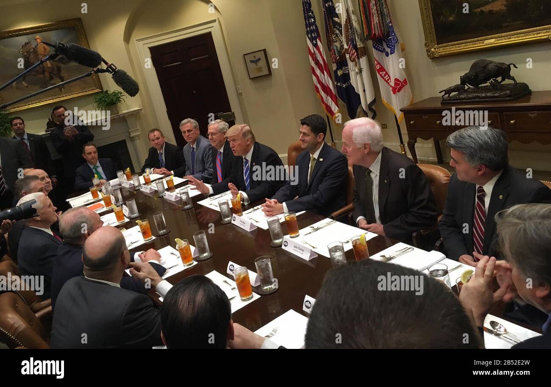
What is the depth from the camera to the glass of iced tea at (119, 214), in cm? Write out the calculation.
Edge pixels: (115, 205), (120, 222)
True size across the line of sight ≈ 14.6 cm
Size in pixels = √((120 − 115)² + (222 − 205)²) = 18 px
Focal length ≈ 470 px
Distance from the camera = focal length × true size / size in pixels = 470 × 14.6 / 18 = 381.2 cm
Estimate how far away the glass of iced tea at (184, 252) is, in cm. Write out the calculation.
Edge pixels: (179, 238), (186, 266)
True size across the line of sight ≈ 15.8 cm
Size in pixels = √((186 − 179)² + (266 − 238)²) = 29 px
Distance from the camera = focal length × true size / size in pixels = 470 × 15.8 / 29 = 256.1 cm
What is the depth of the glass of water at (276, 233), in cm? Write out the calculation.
Edge pixels: (273, 216), (278, 247)
True size across the line of sight ≈ 17.4 cm
Size in pixels = √((278 − 273)² + (247 − 216)²) = 31 px
Distance from the camera = focal length × true size / size in pixels = 470 × 17.4 / 31 = 263.8 cm
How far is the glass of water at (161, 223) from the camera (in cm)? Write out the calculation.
Edge pixels: (157, 211), (163, 235)
True size across the line of sight ≈ 16.6 cm
Size in pixels = √((163 − 157)² + (235 − 211)²) = 25 px
Distance from the camera = focal length × true size / size in pixels = 470 × 16.6 / 25 = 312.1 cm
